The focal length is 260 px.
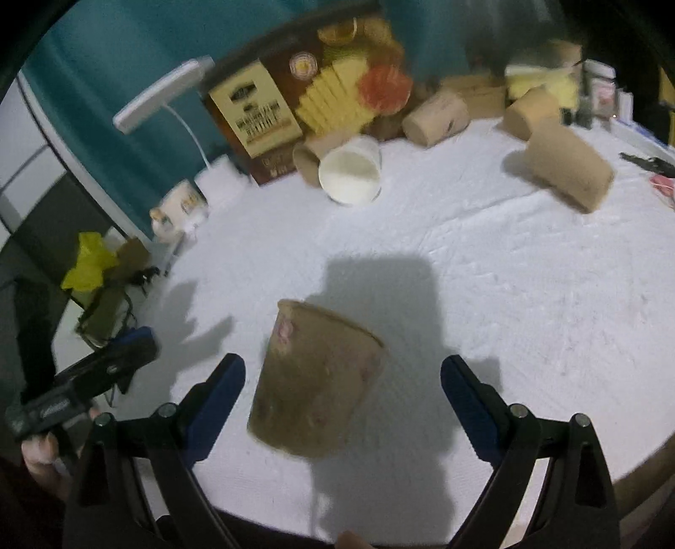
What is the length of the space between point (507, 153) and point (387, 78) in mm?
202

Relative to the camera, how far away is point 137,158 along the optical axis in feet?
1.541

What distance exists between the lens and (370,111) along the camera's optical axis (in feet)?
1.100

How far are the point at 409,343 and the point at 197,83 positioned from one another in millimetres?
486

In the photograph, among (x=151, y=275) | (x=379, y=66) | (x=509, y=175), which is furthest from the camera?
(x=151, y=275)

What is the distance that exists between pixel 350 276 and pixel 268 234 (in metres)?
0.160

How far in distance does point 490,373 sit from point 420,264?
10.7cm

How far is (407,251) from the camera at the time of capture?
226 mm

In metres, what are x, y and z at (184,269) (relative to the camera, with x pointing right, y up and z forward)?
(-0.273, 0.023, 0.391)

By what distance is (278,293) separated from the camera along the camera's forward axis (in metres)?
0.261

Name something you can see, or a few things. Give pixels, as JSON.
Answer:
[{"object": "printed cup", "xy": [314, 382]}]

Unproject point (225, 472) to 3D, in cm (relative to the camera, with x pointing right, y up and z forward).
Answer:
(-9.9, -16.2, 16.0)

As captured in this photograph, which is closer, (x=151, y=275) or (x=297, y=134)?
(x=297, y=134)

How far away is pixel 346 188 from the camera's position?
29.4 cm

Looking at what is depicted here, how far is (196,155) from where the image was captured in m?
0.497

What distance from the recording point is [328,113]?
34.2cm

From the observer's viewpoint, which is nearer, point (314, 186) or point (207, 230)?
point (314, 186)

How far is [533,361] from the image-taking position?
128 millimetres
